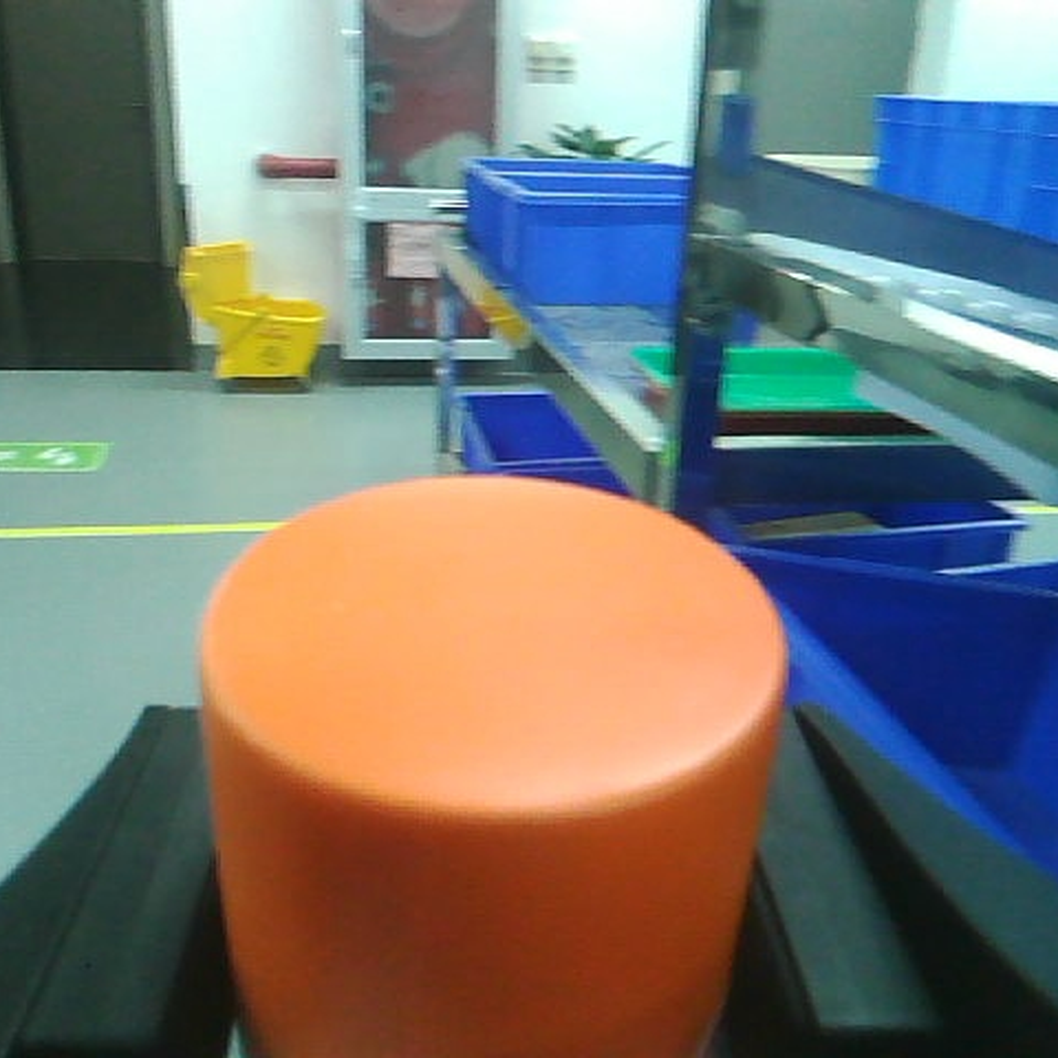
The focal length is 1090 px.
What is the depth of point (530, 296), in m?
1.692
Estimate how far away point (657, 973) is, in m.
0.084
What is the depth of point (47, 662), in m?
2.325
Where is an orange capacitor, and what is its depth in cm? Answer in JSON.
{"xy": [490, 752], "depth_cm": 7.7}
